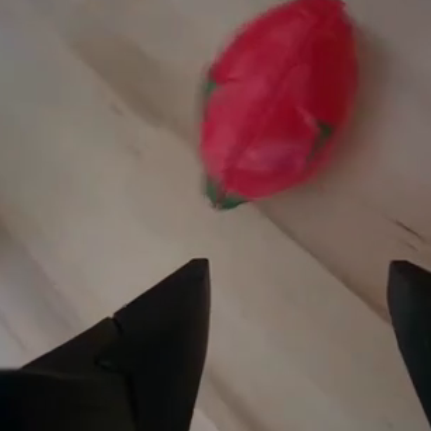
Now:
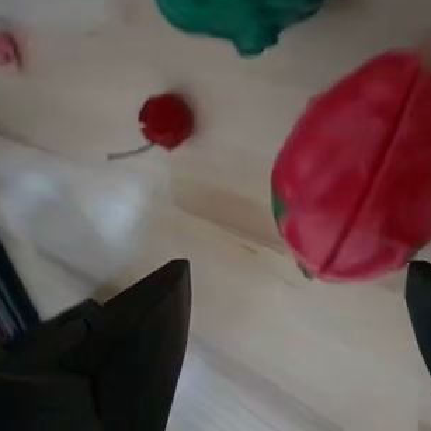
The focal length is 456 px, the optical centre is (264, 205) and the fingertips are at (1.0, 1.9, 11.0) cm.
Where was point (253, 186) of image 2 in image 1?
[165, 50]
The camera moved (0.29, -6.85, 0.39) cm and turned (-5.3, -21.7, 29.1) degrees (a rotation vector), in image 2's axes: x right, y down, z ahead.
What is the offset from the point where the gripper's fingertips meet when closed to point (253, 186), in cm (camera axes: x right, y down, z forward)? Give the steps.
Match in image 1: (165, 50)
Lens distortion: small
Corrected for the turn = (165, 50) rotated by (5.3, 21.7, -29.1) degrees = (259, 35)
Disparity in y = 35 - 186 = -151 px
Pixels from centre = 35 - 205 = -170 px
Depth = (focal length * move down - pixels from centre * move ahead) / disparity = (456 * (-6.85) - (-170) * 0.39) / (-151) = (-3123.6 - (-66.3)) / (-151) = -3057.3 / (-151) = 20.2 cm
Right of the camera = (x - centre x) * depth / focal length = (253 - 264) * 20.2 / 456 = -0.5 cm
Down from the camera = (y - centre y) * depth / focal length = (186 - 205) * 20.2 / 456 = -0.8 cm
Offset = (right, down, depth) - fingertips = (-0.5, -0.8, 20.2) - (1.0, 1.9, 11.0) = (-1.5, -2.7, 9.2) cm
Would the fingertips close on that exact spot? no
